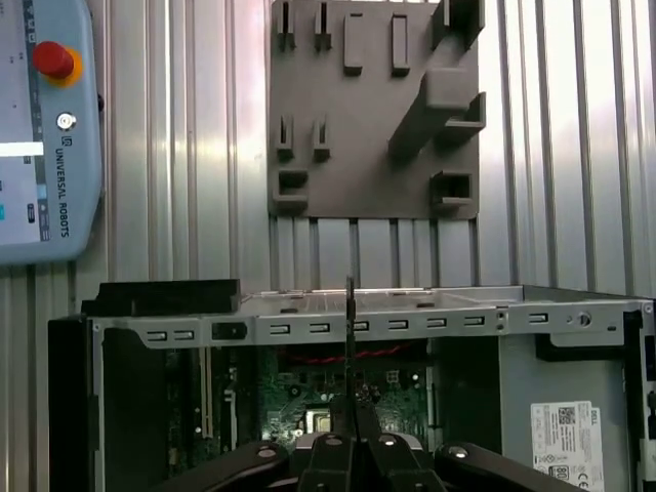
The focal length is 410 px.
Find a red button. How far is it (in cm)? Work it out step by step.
Position in the image: (51, 58)
Edges: (53, 42), (53, 77)
Size in the image = 77 - 42 = 35 px
Physical size ≈ 2.9 cm
Distance from the camera = focal length * physical size / size in the image = 410 * 2.9 / 35 = 34.0 cm
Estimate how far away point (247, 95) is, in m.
0.403
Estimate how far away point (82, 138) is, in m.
0.359
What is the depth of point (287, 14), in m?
0.382
